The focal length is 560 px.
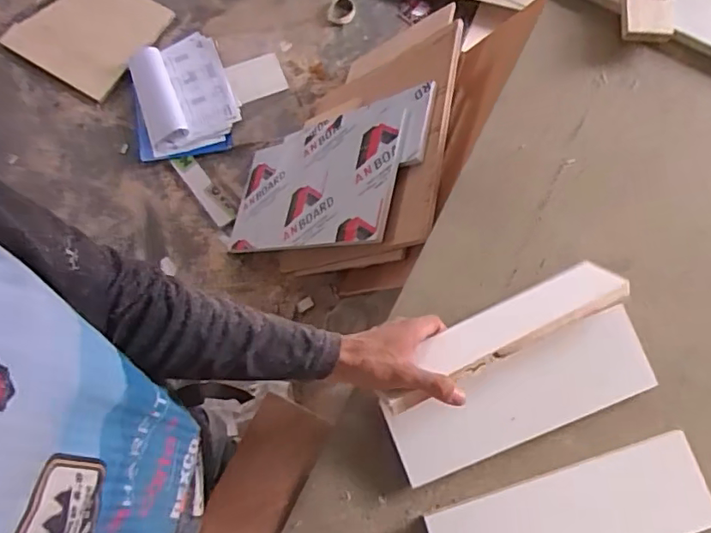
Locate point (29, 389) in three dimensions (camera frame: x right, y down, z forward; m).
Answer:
(-0.181, 0.068, 0.310)

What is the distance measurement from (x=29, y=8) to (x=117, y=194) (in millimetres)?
663

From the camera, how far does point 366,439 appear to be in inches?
24.78

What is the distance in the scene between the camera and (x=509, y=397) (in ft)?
2.059

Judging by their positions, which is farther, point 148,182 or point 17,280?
point 148,182

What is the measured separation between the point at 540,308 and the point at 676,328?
0.185 metres

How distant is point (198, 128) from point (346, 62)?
0.479 metres

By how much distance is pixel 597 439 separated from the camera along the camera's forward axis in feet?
2.056

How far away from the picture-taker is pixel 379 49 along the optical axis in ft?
5.117

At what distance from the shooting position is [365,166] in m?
1.232

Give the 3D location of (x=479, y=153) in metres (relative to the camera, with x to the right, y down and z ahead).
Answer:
(0.164, -0.149, 0.738)

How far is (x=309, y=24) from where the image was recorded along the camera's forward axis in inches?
66.55

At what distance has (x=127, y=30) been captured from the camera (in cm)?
168.4

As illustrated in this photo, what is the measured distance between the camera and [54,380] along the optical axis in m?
0.331

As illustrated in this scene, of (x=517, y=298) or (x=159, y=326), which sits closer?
(x=159, y=326)

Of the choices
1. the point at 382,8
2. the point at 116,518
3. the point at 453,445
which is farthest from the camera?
the point at 382,8

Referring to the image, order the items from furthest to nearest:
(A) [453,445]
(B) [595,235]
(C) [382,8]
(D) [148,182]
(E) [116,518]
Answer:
(C) [382,8]
(D) [148,182]
(B) [595,235]
(A) [453,445]
(E) [116,518]

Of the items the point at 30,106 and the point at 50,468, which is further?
the point at 30,106

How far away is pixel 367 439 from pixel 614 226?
0.399m

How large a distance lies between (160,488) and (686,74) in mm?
806

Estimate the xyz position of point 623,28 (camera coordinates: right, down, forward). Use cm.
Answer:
(35.2, -31.3, 73.4)

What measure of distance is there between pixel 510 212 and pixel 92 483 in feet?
1.799

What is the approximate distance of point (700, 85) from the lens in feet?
2.464
